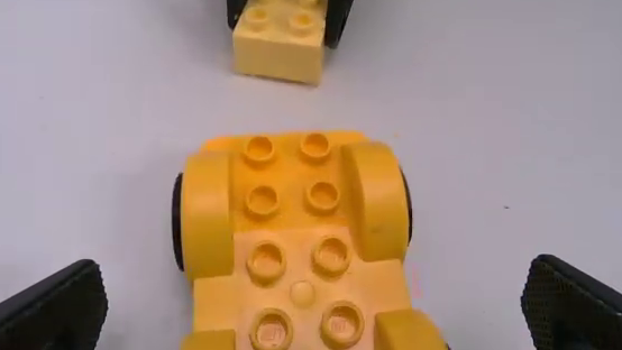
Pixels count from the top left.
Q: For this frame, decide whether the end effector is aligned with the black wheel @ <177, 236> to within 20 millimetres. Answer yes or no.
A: No.
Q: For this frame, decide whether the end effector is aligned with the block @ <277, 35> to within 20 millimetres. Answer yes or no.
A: No.
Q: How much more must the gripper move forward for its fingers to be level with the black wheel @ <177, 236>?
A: 18 millimetres.
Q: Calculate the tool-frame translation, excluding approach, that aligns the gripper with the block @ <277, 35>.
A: Left 13 millimetres / up 31 millimetres.
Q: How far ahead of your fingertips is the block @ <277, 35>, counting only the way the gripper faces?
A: 86 millimetres.
